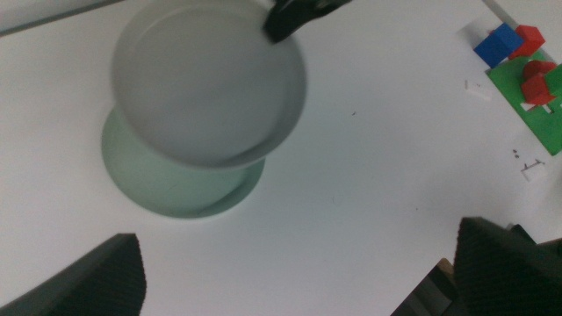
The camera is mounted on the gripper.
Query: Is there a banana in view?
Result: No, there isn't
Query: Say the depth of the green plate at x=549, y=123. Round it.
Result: 70 cm
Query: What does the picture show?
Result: A blurry grey dish is above a pale green one on a white surface, with blue and red blocks and a green board at the upper right.
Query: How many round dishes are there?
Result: Two
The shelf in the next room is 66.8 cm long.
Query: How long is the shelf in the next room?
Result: The shelf in the next room is 66.8 cm long.
